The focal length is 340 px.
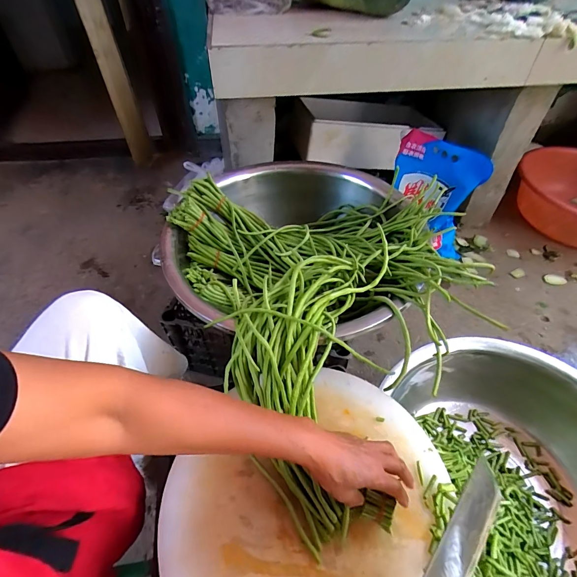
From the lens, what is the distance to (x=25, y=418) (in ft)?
0.766

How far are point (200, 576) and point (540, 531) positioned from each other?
0.690m

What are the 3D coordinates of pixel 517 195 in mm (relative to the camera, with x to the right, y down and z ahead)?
(993, -404, 1487)

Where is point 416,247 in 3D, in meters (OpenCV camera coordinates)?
(0.252, -0.080, 0.674)

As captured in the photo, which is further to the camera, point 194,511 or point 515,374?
point 515,374

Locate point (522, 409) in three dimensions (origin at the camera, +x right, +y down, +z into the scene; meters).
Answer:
(0.491, 0.255, 0.721)

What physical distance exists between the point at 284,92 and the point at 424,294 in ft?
2.053

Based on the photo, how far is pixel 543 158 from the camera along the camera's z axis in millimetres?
1574

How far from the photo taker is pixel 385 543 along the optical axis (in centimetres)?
45.7

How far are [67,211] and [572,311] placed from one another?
6.275ft

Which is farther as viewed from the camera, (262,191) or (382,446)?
(262,191)

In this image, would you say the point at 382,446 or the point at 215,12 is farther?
the point at 215,12

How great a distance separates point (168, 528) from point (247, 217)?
59.8cm

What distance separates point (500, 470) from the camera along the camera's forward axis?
762 millimetres

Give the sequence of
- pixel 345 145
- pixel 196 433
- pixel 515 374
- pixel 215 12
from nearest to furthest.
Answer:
pixel 196 433, pixel 515 374, pixel 215 12, pixel 345 145

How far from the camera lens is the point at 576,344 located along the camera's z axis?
1.063 m

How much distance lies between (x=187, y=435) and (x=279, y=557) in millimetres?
254

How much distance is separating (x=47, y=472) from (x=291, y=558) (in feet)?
1.047

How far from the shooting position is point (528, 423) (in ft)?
2.342

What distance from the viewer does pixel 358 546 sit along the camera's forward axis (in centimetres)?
45.5

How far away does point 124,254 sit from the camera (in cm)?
128.7

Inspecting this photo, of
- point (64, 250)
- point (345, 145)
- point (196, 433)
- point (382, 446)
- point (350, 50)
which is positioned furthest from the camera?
point (345, 145)

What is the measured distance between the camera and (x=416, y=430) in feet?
1.822
